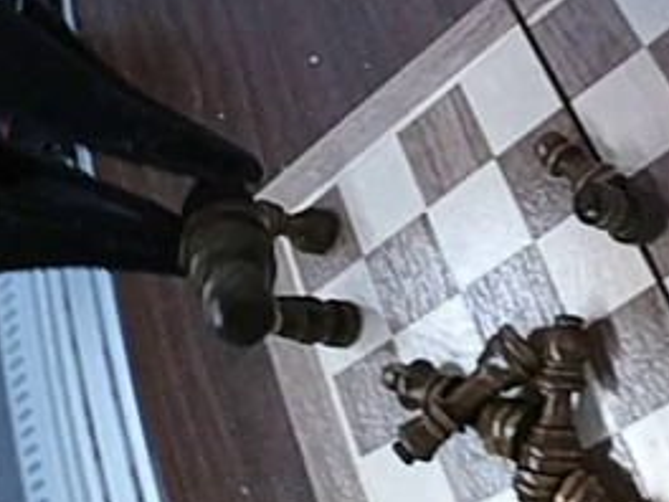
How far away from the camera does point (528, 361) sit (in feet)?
0.747

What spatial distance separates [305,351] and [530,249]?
97 mm

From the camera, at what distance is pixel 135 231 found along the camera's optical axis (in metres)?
0.161

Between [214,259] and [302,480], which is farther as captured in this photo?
[302,480]

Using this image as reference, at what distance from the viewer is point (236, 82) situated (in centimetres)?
39.7

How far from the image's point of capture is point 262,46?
1.270 ft

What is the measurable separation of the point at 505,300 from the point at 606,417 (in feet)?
0.156

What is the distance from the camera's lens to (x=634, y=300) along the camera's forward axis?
0.223m

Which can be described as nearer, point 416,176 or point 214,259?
point 214,259

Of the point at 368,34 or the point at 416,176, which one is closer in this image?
the point at 416,176

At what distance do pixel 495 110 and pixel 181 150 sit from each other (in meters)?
0.132

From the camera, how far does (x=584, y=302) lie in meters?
0.233

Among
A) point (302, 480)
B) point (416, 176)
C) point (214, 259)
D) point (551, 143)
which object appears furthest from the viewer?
point (302, 480)

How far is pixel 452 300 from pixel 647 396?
2.80 inches

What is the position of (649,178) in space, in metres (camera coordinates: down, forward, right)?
(-0.019, 0.223, 0.086)

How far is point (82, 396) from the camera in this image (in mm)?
452

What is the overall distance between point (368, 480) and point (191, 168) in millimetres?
153

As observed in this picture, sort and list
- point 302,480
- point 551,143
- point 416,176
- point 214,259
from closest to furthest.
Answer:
point 214,259 < point 551,143 < point 416,176 < point 302,480

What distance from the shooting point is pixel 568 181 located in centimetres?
23.1

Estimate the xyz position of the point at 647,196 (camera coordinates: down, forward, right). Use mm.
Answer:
(-14, 223, 85)

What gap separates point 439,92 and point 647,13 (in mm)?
76

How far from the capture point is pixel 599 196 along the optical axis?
20.5cm

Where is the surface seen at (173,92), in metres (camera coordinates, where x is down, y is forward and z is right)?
(-0.079, 0.432, -0.083)
